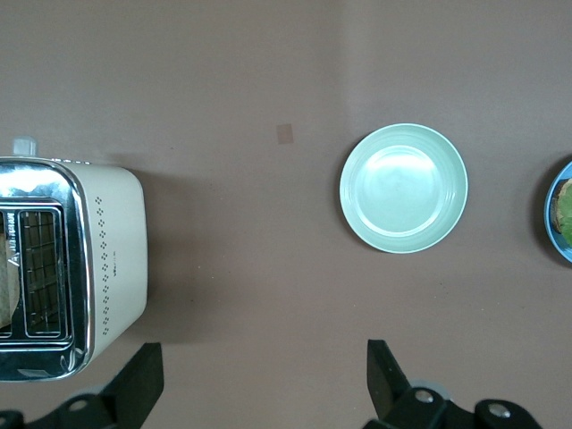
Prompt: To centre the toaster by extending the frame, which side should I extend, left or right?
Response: left

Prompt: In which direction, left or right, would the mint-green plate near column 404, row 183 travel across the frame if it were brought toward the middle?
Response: left

